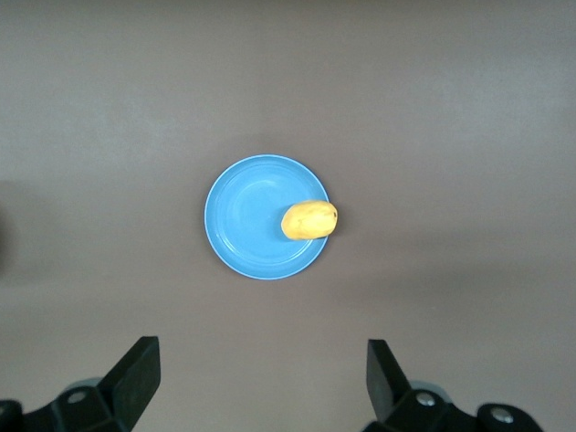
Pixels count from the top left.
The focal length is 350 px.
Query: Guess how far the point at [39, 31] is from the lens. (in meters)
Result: roughly 0.541 m
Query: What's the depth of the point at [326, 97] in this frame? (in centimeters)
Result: roughly 55.6 cm
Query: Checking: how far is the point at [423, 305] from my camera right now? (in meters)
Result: roughly 0.601 m
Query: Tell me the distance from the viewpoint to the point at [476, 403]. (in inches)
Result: roughly 24.5 in
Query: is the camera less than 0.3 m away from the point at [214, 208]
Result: no
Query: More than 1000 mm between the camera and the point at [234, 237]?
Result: no
